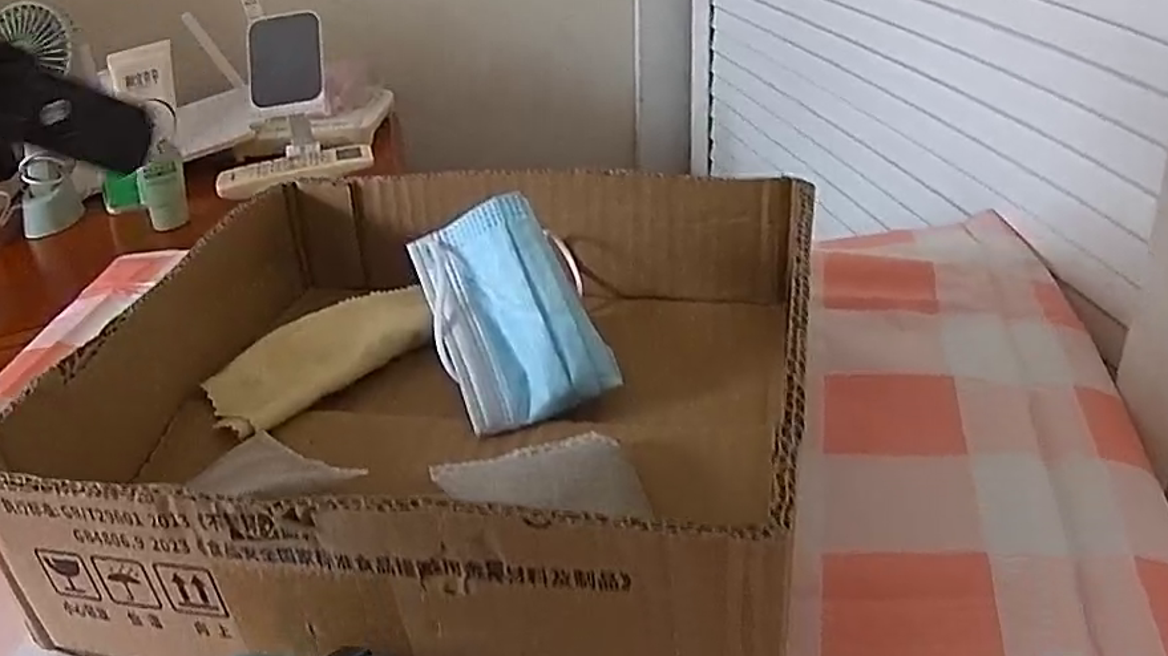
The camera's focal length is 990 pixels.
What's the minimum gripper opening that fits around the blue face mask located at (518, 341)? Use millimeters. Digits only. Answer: 56
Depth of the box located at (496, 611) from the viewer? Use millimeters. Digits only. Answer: 240
